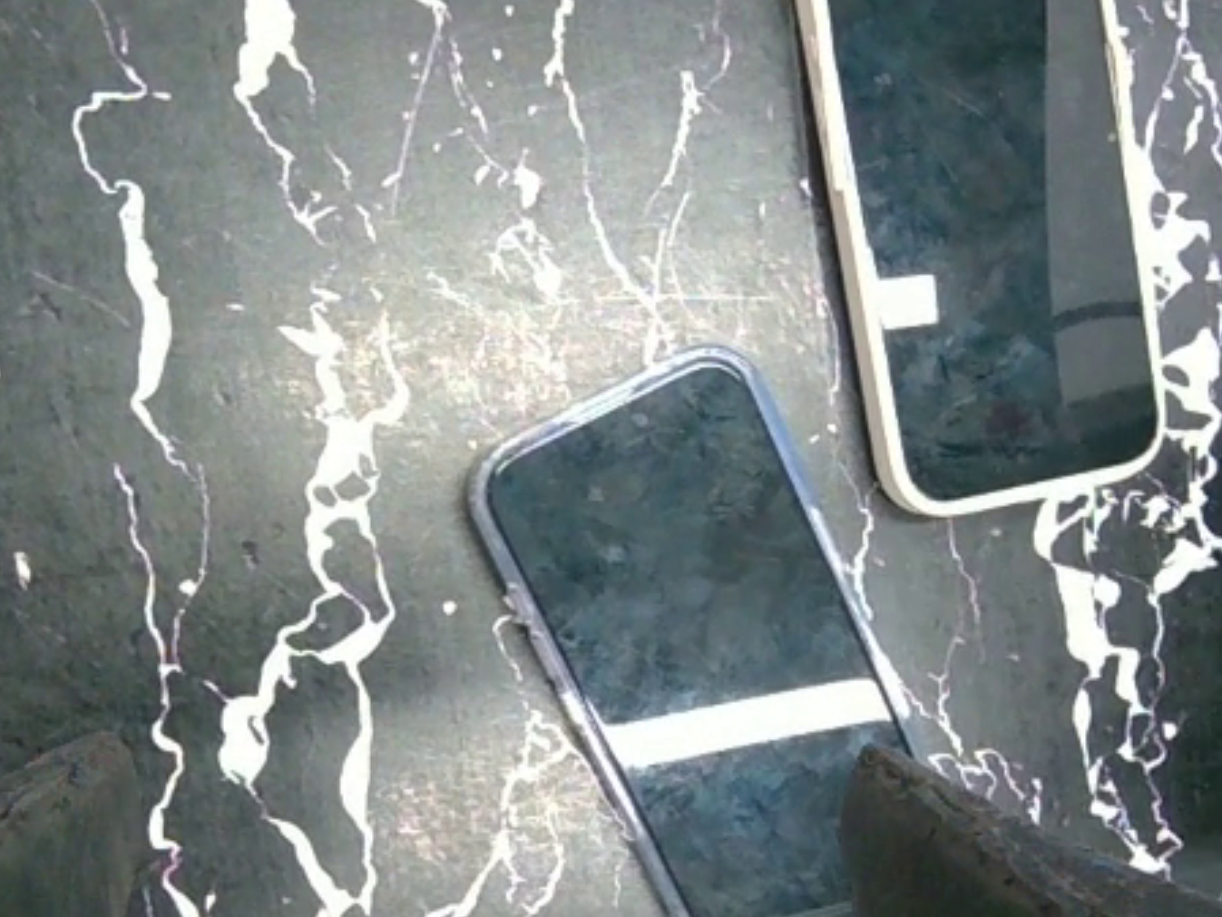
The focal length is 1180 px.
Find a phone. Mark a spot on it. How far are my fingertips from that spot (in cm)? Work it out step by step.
Where the fingertips would meet: at (485, 769), depth ≈ 14.9 cm
Phone: at (657, 542), depth ≈ 28.0 cm
Forward = object depth - fingertip depth = 28.0 - 14.9 = 13.1 cm
Right of the fingertips ≈ 3.9 cm
Down from the fingertips ≈ -3.8 cm
Distance = √(forward² + right² + down²) = √(13.1² + 3.9² + (-3.8)²) = 14.2 cm
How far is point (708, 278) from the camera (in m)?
0.29
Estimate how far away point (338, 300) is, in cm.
27.3
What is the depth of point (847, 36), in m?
0.28
